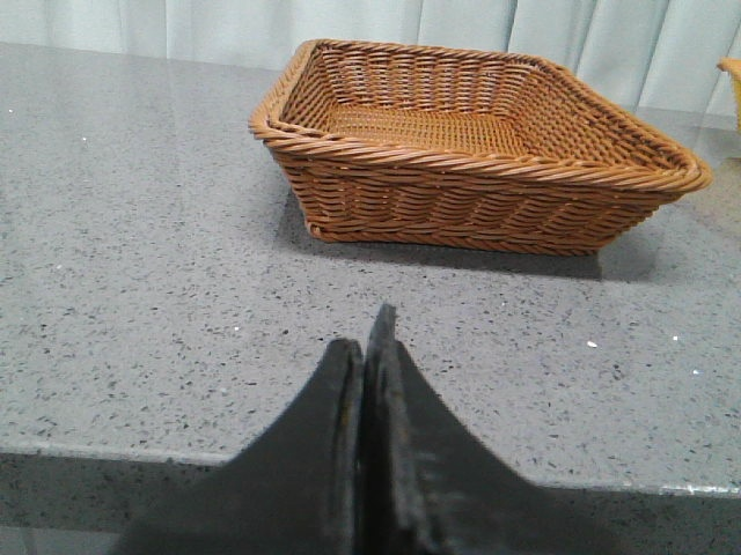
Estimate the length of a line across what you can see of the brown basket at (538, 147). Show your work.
True span ≈ 23.5 cm
Opposite edges: (255, 135), (704, 163)
Apparent span = √((704 − 255)² + (163 − 135)²) = 450 px
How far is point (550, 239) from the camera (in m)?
0.32
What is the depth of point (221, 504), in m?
0.06
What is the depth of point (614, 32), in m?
0.73
